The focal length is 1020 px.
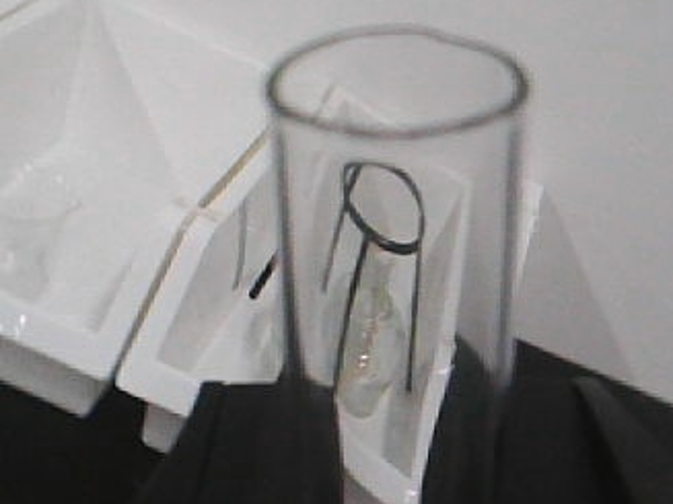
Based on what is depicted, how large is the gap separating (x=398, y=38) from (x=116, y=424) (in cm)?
26.6

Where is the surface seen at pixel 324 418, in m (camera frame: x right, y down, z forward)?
(-0.001, 0.017, 0.105)

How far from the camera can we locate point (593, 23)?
0.560 meters

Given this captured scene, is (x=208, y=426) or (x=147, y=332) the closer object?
(x=208, y=426)

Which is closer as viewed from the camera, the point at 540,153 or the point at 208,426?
the point at 208,426

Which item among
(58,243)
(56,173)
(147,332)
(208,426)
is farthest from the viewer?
(56,173)

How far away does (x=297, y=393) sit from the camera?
0.108 m

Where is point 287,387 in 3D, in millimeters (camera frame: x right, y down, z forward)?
(-5, 14, 110)

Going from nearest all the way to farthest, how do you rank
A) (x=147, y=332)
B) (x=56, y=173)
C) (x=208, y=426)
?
(x=208, y=426) < (x=147, y=332) < (x=56, y=173)

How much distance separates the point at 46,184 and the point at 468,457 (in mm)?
572

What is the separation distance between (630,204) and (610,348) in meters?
0.107

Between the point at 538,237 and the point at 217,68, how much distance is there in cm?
22.6

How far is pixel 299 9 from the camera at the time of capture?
0.605m

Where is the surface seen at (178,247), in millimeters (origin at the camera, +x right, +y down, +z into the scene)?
(-73, -2, 476)

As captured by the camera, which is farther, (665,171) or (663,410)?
(663,410)

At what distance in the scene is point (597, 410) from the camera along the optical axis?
0.105 meters

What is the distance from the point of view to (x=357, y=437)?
495 millimetres

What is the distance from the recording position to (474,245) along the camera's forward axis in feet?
1.896

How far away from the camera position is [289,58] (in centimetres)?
61.3

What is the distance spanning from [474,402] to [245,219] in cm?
42.6

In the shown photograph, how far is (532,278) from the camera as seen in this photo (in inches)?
25.81

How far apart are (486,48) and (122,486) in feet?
1.002

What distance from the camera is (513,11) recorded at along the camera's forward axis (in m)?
0.569
